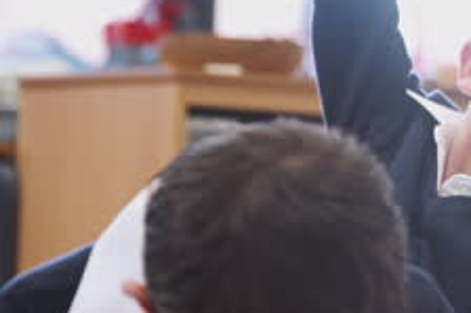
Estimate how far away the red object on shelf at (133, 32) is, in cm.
343.0
